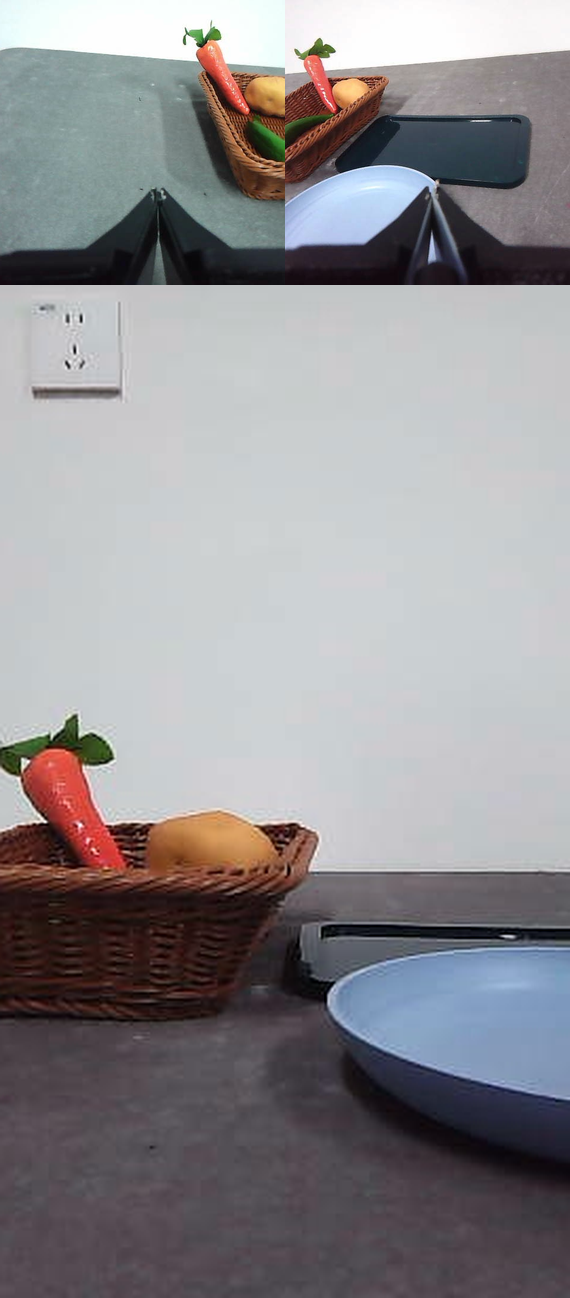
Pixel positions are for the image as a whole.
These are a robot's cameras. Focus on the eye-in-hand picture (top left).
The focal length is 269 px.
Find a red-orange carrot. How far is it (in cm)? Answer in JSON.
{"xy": [222, 74], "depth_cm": 45.8}
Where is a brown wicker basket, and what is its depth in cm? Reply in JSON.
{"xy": [272, 174], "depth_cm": 25.3}
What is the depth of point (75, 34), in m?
0.690
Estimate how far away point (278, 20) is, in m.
0.714
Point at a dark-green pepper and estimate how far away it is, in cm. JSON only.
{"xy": [275, 145], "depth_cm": 33.6}
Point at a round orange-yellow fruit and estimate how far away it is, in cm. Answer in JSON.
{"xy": [272, 95], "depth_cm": 44.1}
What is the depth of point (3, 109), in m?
0.419
